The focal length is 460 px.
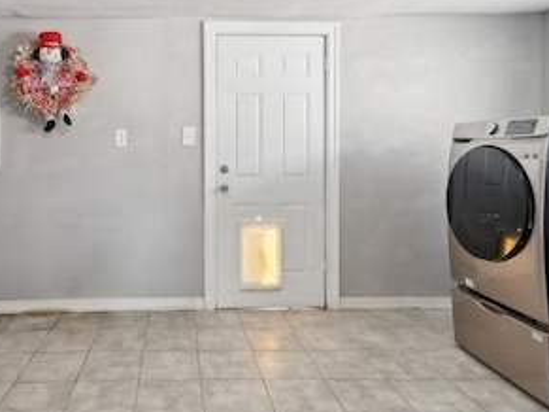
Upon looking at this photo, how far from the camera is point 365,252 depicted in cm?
348

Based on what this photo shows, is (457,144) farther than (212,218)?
No

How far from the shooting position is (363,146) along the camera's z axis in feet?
11.1

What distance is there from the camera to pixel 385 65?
3.34m

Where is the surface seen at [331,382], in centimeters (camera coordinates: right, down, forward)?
(23, 82, 243)

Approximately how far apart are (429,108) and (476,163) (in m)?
1.00

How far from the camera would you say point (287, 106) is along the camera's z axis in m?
3.22

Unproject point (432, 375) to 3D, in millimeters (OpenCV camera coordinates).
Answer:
(729, 802, 2594)

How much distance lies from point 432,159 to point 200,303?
190cm

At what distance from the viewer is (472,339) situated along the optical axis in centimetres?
278

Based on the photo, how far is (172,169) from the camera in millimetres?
3110

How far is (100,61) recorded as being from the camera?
2885 mm

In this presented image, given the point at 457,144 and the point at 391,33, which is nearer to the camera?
the point at 457,144

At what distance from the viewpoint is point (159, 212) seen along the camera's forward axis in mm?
3132

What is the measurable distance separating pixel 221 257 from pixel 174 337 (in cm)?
67

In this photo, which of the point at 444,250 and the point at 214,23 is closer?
the point at 214,23

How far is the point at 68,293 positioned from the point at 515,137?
2747mm

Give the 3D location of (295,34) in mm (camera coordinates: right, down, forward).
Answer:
(122, -1201, 3160)

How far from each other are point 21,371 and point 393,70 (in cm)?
297

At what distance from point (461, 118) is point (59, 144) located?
2796 millimetres

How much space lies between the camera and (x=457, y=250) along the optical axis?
2.74 m
